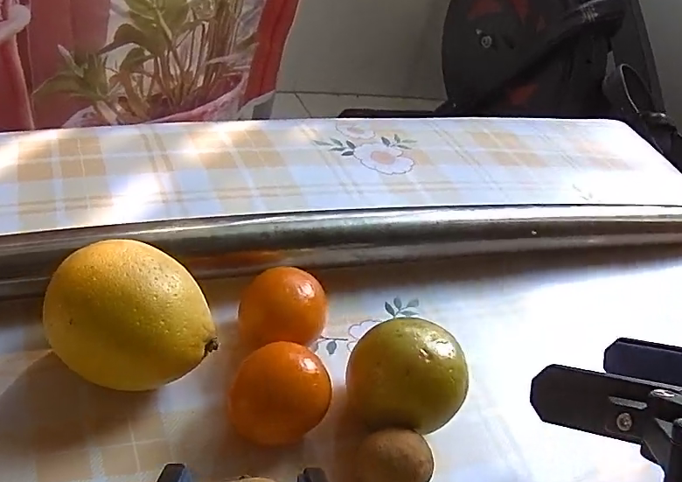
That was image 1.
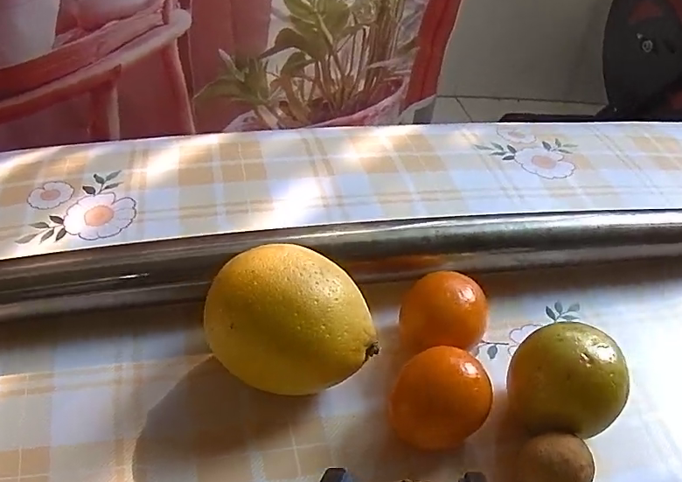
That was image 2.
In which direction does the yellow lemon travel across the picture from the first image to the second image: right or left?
Right

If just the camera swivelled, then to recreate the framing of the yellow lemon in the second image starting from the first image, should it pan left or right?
Left

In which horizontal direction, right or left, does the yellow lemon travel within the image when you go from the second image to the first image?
Left

